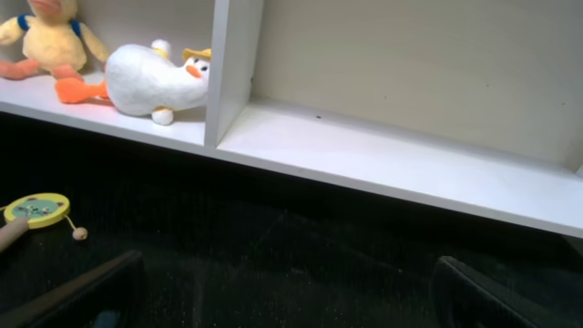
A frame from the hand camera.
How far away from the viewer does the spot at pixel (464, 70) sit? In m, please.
~0.441 meters

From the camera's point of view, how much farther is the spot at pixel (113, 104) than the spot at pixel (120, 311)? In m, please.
~0.264 meters

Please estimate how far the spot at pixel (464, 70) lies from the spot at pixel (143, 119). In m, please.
~0.445 meters

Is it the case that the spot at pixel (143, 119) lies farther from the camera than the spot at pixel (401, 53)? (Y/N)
N

